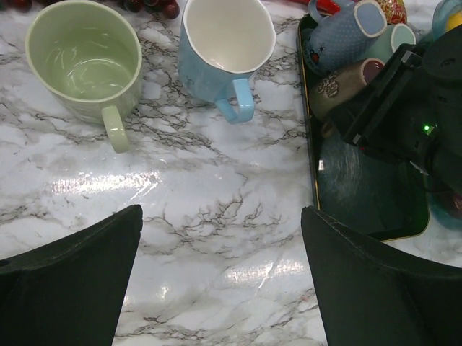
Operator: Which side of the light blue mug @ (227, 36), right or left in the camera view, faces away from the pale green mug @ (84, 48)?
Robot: Right.
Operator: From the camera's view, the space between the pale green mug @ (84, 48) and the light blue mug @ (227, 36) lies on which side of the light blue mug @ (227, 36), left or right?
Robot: Left.
